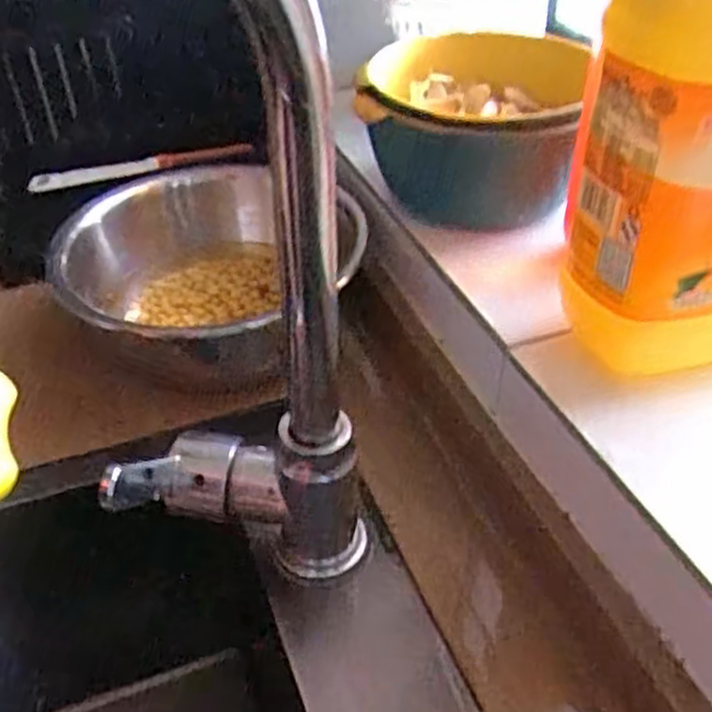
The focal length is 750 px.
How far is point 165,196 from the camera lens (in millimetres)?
549

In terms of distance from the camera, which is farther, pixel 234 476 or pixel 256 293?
pixel 256 293

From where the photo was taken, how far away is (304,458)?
0.342 metres

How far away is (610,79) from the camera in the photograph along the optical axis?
29.7 centimetres

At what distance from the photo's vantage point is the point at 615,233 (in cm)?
31.8

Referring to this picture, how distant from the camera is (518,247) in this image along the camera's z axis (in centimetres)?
45.7

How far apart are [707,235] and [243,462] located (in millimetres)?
236

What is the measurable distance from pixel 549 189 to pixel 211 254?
258mm

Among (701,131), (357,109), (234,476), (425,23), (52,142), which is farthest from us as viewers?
(52,142)

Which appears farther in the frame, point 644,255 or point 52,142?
point 52,142

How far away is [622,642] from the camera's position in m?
0.326

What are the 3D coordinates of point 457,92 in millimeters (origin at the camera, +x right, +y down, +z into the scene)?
(68, -176, 497)

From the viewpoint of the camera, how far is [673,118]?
0.270m

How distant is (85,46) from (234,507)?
407 mm

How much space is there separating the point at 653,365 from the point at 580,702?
15.7cm

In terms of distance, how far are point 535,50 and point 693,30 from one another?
264mm

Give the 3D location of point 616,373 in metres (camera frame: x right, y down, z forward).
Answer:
(0.126, 0.008, 0.361)

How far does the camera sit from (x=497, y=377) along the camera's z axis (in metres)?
0.405

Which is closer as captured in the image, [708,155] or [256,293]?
[708,155]

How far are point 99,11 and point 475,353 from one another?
37.5cm

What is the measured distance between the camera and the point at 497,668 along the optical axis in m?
0.359

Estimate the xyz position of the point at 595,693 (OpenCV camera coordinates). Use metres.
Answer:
(0.104, 0.147, 0.326)

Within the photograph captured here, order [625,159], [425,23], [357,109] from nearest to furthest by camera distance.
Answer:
1. [625,159]
2. [357,109]
3. [425,23]
